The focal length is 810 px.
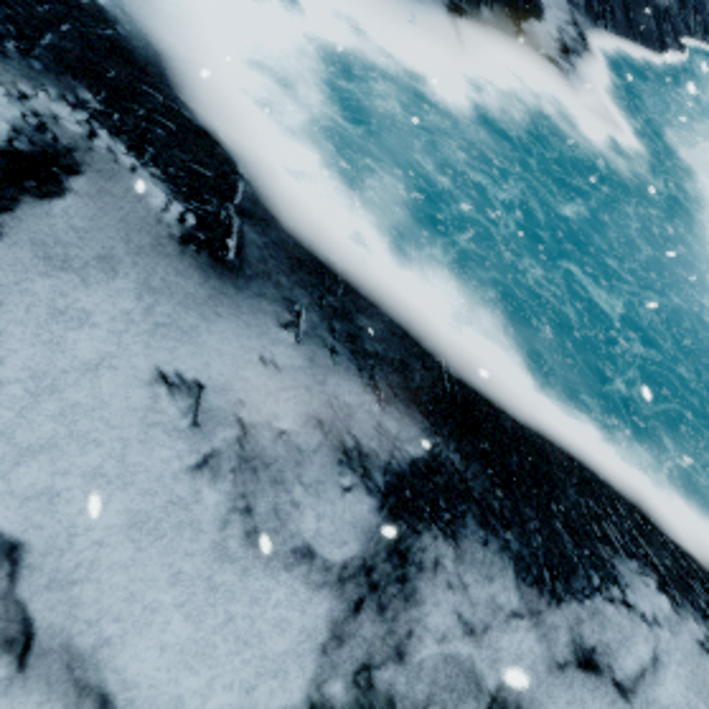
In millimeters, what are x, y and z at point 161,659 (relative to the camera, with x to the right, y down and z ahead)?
(-616, 957, 2959)

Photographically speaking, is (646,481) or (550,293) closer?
(646,481)

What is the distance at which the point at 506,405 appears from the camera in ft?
17.3

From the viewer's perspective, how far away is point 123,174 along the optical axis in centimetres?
386

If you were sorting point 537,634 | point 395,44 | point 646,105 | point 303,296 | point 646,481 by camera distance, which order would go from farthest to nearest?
point 646,105, point 395,44, point 646,481, point 303,296, point 537,634

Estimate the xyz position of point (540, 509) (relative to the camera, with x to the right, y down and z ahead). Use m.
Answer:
(0.99, 0.78, 4.44)

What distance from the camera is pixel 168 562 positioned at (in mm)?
3125

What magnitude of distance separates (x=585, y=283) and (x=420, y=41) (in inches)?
116

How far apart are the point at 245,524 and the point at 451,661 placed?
3.27ft

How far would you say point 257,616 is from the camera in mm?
3213

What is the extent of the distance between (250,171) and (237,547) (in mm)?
2550

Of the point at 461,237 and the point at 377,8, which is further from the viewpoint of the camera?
the point at 377,8

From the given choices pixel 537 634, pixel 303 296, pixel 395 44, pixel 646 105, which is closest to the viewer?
pixel 537 634

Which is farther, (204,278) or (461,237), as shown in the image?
(461,237)

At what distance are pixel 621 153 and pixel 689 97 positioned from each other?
18.8ft

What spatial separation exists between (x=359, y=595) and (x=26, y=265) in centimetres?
187

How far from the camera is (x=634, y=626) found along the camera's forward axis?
13.8 feet

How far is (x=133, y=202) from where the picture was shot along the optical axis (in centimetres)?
384

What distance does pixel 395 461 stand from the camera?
4.02m

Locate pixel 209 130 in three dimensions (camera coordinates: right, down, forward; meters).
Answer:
(-0.90, -1.42, 5.00)

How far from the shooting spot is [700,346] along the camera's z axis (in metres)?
8.14

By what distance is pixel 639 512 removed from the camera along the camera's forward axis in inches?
211

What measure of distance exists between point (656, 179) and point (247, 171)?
676 cm
